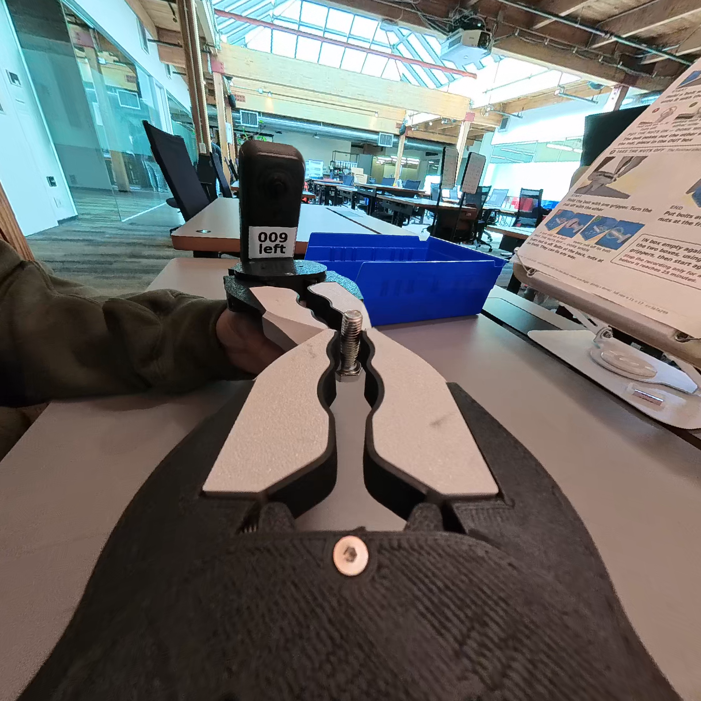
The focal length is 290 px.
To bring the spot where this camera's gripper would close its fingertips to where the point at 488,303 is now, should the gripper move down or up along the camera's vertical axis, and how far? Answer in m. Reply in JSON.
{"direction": "up", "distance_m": 0.091}

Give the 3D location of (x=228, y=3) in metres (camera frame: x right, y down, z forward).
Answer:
(-1.881, -5.356, 4.544)

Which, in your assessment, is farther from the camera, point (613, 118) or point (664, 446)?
point (613, 118)

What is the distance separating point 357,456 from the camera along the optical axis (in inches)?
9.43

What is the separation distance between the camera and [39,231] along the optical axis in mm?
3548

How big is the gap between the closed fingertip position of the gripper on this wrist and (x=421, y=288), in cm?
33.0

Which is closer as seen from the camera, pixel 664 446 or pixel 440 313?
pixel 664 446

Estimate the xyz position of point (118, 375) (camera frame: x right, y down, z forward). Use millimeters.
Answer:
(-212, 23, 269)

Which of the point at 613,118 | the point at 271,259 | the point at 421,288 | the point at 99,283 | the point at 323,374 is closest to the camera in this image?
the point at 323,374

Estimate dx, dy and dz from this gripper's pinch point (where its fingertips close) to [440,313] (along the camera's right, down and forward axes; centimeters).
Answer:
(15.4, -5.5, 35.6)

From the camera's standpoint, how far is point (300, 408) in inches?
3.33

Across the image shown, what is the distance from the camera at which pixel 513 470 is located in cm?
6.8

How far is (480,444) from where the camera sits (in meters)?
0.074

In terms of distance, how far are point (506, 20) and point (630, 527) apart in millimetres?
6593

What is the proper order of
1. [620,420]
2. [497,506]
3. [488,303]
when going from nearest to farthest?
1. [497,506]
2. [620,420]
3. [488,303]

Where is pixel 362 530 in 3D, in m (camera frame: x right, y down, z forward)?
(0.007, 0.115, 0.189)

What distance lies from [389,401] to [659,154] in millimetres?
505

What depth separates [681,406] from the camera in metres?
0.343

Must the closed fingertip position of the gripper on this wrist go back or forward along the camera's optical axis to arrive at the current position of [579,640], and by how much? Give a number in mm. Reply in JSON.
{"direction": "back", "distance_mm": 103}

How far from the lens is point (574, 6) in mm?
3756

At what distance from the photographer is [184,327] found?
0.265m

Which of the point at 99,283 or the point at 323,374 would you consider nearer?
the point at 323,374

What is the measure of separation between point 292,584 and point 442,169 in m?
3.115

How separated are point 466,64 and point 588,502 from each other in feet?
20.557

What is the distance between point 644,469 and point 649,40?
7.815 metres

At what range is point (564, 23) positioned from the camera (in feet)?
13.137

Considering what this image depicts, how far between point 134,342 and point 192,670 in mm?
284
